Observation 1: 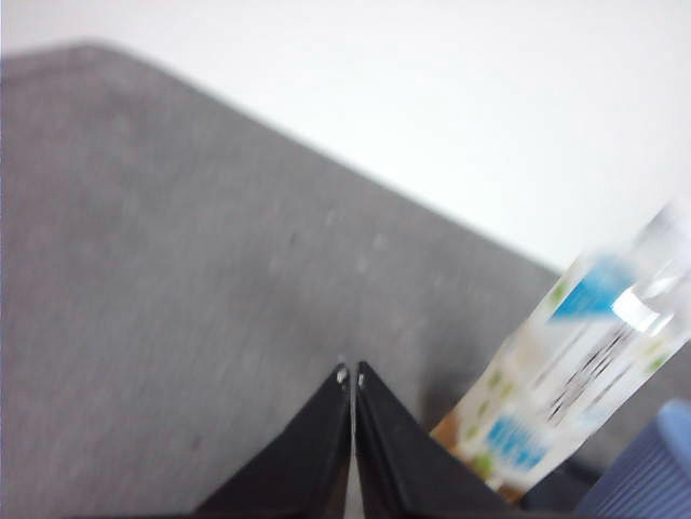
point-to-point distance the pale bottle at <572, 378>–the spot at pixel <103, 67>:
64.8 cm.
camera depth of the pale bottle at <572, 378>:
24.1 cm.
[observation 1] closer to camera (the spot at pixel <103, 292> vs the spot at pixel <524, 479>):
The spot at pixel <524, 479>.
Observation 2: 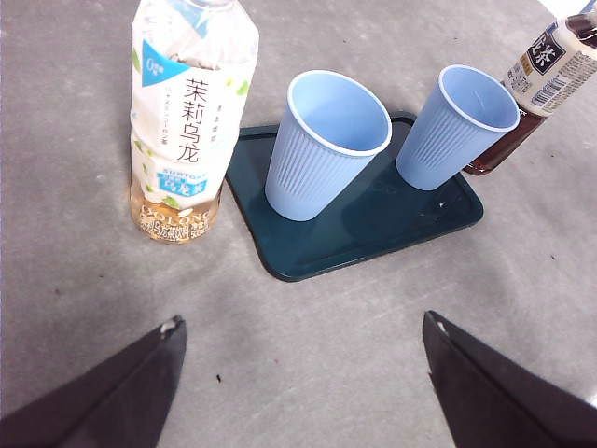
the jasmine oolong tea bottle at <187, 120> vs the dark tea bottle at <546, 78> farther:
The dark tea bottle.
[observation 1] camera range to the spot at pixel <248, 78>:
67.5 cm.
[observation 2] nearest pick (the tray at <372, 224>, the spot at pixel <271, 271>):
The spot at pixel <271, 271>.
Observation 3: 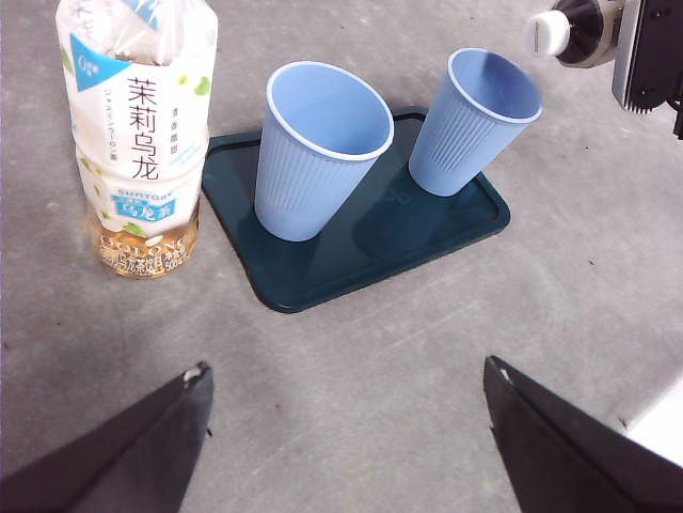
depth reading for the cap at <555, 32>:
33.1 cm.
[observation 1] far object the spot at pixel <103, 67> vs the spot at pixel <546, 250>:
The spot at pixel <546, 250>.
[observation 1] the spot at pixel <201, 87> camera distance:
68.8 cm.
